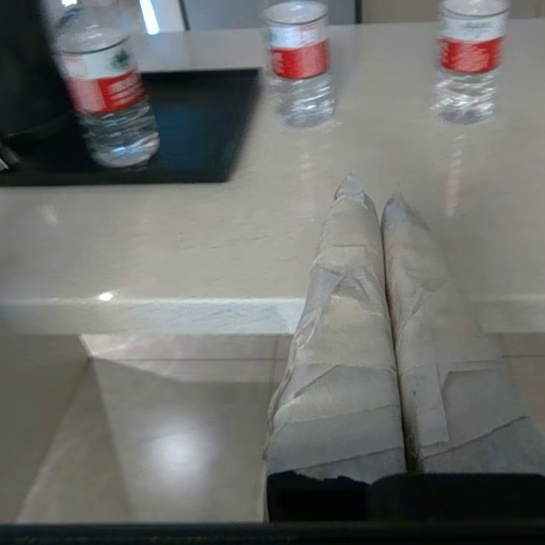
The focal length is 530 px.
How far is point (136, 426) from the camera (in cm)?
126.4
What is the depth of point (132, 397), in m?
1.322
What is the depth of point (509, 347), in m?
1.365
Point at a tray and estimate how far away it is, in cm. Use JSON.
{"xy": [201, 98], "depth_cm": 64.7}
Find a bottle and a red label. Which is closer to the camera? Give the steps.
Bottle: at (88, 25), depth ≈ 44.9 cm
Red label: at (467, 57), depth ≈ 52.4 cm
Depths: 44.9 < 52.4
Closer: bottle
